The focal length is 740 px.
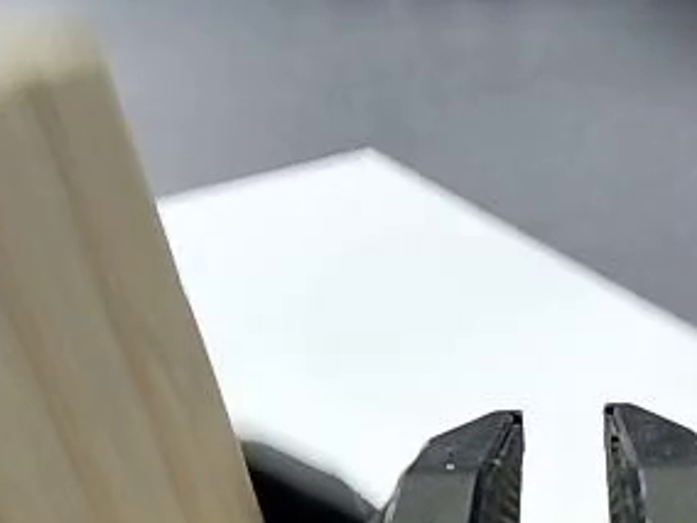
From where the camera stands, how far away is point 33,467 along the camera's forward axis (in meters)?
0.092

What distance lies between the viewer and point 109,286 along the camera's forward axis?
10.2cm

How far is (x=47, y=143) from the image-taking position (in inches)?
3.77

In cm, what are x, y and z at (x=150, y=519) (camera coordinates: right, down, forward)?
(-2.6, 3.5, 10.5)

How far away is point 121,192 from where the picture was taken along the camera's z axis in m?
0.104

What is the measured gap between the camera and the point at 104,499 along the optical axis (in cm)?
10.0

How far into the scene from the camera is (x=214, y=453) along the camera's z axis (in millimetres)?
116

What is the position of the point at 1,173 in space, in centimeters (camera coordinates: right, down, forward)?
(-3.4, -0.8, 9.2)

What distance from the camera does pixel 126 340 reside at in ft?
0.340

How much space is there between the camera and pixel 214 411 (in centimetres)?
11.7

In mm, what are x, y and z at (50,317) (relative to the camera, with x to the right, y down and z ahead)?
(-32, 7, 95)

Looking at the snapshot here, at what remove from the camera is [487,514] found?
0.236ft
